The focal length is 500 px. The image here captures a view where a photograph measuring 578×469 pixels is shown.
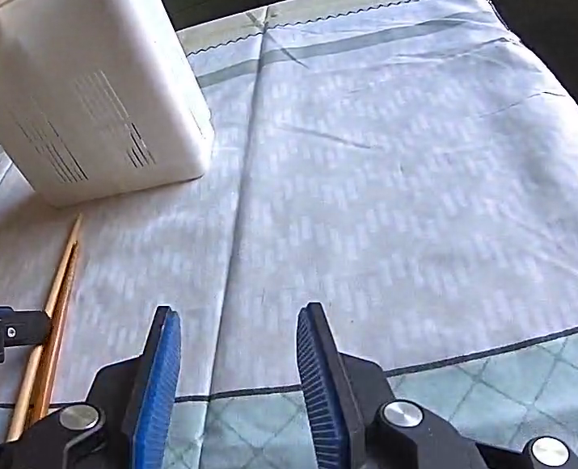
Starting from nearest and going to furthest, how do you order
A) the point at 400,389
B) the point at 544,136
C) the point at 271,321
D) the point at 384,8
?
the point at 400,389 → the point at 271,321 → the point at 544,136 → the point at 384,8

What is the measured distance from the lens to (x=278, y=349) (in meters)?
0.223

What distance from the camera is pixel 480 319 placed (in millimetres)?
206

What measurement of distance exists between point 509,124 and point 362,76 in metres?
0.121

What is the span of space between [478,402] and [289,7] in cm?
42.0

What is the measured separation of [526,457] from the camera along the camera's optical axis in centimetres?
7.2

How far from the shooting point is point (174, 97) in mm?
277

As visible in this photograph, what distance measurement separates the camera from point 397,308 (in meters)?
0.222

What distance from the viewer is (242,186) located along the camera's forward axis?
305 mm

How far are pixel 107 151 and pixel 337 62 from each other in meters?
0.190

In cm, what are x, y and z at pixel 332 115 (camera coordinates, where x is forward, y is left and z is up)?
(32.8, -3.0, 7.9)

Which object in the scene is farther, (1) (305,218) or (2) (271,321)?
(1) (305,218)

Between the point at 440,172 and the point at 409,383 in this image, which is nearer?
the point at 409,383

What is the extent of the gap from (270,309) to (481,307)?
0.327 feet

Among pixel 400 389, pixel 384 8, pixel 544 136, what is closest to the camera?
pixel 400 389

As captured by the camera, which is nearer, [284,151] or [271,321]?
[271,321]

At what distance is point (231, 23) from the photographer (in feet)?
1.568

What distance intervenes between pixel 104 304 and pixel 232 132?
15.1 cm

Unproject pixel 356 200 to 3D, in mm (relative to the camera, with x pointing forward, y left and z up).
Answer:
(272, -37, 18)

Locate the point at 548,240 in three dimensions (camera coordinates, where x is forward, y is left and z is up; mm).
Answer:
(222, -128, -5)

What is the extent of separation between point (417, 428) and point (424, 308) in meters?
0.145

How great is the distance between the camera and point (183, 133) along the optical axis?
293mm

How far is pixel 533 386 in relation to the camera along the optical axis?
18.0cm
